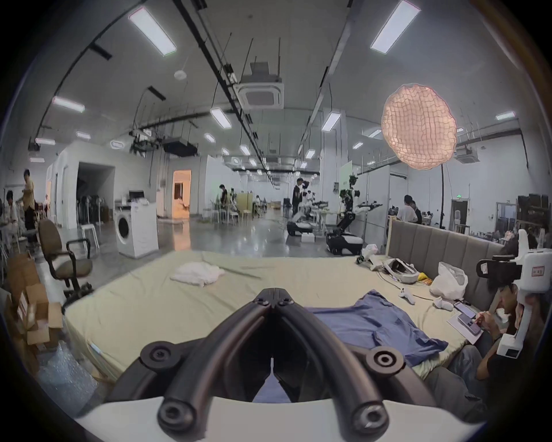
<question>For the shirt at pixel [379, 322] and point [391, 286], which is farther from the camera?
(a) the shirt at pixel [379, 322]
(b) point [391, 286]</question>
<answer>(b)</answer>
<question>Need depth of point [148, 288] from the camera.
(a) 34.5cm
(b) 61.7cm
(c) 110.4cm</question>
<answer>(b)</answer>
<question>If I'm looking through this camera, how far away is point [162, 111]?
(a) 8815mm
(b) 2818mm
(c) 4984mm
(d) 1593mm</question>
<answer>(c)</answer>
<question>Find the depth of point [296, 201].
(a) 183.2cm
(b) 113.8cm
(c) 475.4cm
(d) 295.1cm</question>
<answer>(c)</answer>
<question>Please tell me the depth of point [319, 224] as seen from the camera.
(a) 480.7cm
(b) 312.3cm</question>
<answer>(a)</answer>
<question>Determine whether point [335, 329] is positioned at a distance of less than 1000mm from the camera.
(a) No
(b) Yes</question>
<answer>(b)</answer>
